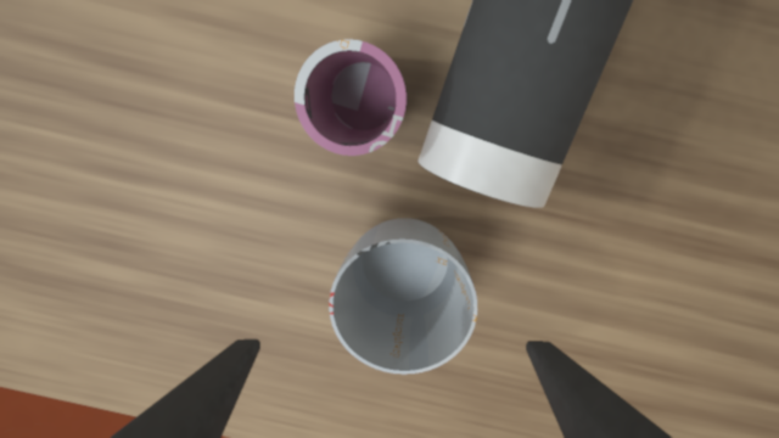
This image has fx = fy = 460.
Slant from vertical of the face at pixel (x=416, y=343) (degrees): 3
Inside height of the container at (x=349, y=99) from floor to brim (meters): 0.042
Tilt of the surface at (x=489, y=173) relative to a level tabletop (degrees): 7
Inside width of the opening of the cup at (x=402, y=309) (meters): 0.047
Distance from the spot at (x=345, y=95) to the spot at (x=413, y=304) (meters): 0.090
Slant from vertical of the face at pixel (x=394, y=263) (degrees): 90
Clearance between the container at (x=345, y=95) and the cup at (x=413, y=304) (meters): 0.028
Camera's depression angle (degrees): 74
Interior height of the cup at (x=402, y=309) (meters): 0.043
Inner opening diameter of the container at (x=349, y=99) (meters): 0.028
